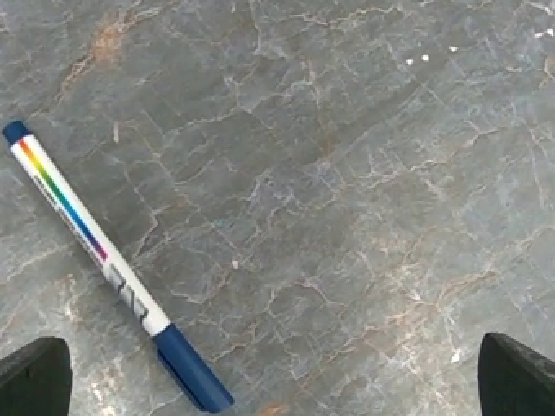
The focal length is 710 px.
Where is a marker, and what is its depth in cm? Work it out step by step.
Pixel: (185, 364)
Opposite edges: (6, 128), (220, 410)
Size in pixels = √((220 - 6)² + (410 - 128)²) = 354 px
True size ≈ 14.1 cm
Depth = focal length × true size / size in pixels = 710 × 14.1 / 354 = 28.3 cm
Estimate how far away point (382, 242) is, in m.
0.307
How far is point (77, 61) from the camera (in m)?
0.283
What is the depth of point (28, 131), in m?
0.279
